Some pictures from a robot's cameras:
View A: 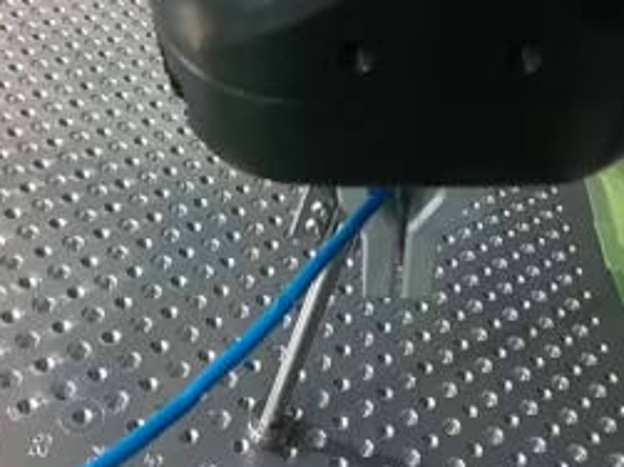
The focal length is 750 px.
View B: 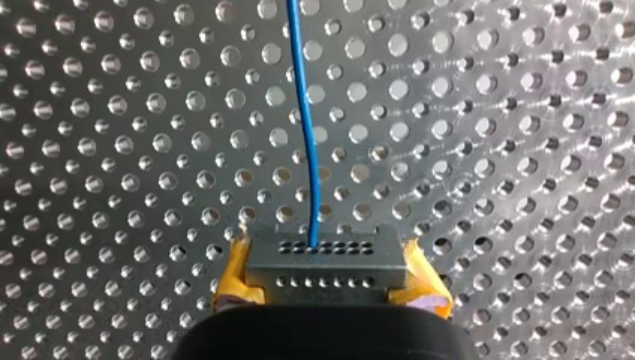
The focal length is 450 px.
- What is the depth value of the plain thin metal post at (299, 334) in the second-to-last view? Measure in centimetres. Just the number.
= 26.2
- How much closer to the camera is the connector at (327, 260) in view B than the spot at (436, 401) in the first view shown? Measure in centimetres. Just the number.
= 22.0
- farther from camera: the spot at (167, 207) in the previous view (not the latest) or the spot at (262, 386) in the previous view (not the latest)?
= spot at (167, 207) in the previous view (not the latest)
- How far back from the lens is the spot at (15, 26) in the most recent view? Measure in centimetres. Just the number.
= 22.1
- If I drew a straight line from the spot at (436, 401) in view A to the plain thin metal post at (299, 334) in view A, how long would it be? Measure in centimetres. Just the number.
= 10.3
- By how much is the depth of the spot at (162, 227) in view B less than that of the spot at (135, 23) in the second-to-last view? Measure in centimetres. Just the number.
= 27.9
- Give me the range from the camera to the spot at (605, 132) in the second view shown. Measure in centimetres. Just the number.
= 21.3
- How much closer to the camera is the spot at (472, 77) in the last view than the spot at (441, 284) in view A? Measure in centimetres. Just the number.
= 18.5
